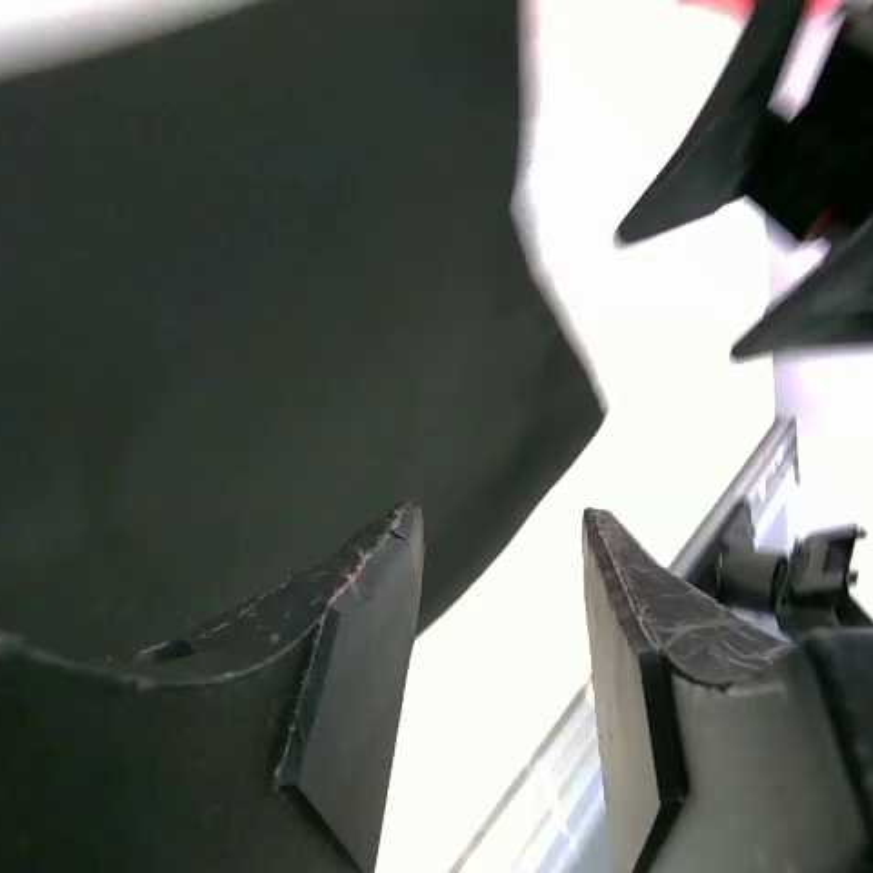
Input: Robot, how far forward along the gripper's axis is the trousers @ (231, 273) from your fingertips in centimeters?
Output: ~13.7cm
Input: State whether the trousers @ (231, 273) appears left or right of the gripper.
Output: Left
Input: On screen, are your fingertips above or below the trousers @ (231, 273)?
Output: Below
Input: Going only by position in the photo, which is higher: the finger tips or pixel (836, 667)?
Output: The finger tips
